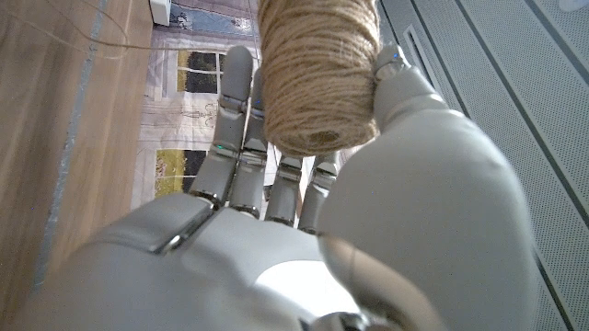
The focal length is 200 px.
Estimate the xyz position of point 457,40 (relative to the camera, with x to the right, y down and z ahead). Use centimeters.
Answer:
(94.6, -72.4, 121.5)

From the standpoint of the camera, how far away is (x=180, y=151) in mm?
579

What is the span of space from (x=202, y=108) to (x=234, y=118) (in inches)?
24.72

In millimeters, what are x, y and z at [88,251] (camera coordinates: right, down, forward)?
(-52, 18, 51)

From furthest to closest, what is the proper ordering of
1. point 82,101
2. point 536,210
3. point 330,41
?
point 536,210 > point 82,101 > point 330,41

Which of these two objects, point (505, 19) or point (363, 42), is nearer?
point (363, 42)

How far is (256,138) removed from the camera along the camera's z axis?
0.11m

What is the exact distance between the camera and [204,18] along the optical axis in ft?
2.55

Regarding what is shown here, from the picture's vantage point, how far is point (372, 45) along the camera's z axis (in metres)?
0.10

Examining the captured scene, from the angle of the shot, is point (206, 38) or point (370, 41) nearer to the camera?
point (370, 41)

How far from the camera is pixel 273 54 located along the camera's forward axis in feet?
0.32

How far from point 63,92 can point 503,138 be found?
1543mm

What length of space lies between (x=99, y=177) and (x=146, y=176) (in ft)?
0.59

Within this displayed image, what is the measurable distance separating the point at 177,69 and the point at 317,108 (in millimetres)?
759

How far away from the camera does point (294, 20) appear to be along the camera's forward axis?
0.09 metres

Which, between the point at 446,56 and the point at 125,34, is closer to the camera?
the point at 125,34

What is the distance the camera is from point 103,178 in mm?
367

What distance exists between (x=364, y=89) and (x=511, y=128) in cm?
137.6

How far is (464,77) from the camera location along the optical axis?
1.18 metres

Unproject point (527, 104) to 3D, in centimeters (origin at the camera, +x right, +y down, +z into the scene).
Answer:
(107.2, -29.6, 95.7)

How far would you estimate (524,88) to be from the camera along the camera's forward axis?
3.176 ft

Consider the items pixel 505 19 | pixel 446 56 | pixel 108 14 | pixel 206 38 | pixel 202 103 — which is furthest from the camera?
pixel 446 56

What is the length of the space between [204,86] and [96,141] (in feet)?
1.29
